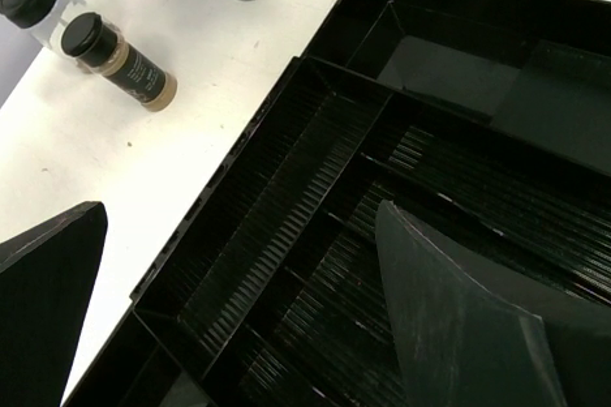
the slimmer brown bottle at [91, 41] depth along approach from the fingertips: 24.6 cm.
the slimmer brown bottle at [91, 41] lateral displacement from the fingertips: Left 13.0 cm.
gripper advance to level with the black tray at [250, 354]: 2.8 cm.
